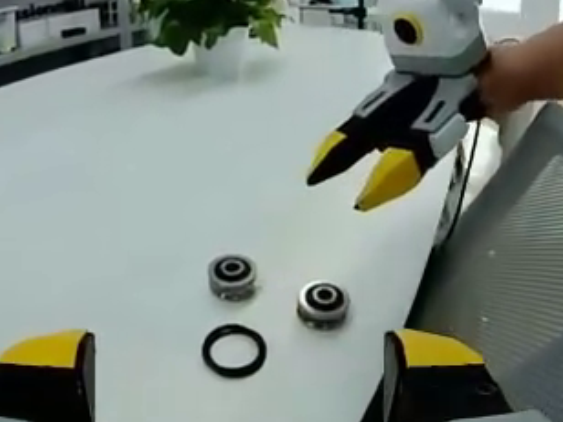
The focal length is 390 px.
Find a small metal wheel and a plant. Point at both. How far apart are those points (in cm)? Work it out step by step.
Small metal wheel: at (322, 307), depth ~ 28.0 cm
Plant: at (200, 2), depth ~ 87.7 cm
Offset in the image plane ~ 53.0 cm
Depth offset = 87.7 - 28.0 = 59.7 cm
Distance = sqrt(offset in the image plane**2 + depth offset**2) = sqrt(53.0**2 + 59.7**2) = 79.8 cm
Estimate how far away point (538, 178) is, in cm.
26.6
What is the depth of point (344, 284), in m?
0.327
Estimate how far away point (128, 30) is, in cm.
257.0
